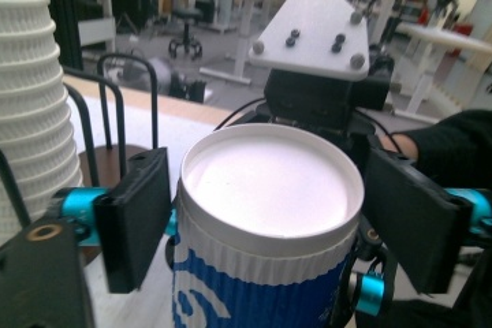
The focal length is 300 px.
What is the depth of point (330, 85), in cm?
13.8
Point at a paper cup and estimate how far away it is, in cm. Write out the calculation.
Position in the image: (271, 186)
Edge pixels: (178, 225), (356, 226)
Span in pixels = √((356 − 178)² + (226 − 225)²) = 178 px
Actual span ≈ 5.0 cm
Depth = focal length × actual span ÷ span in pixels = 300 × 5.0 ÷ 178 = 8.4 cm
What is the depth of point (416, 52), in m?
2.90
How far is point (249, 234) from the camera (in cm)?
7.2
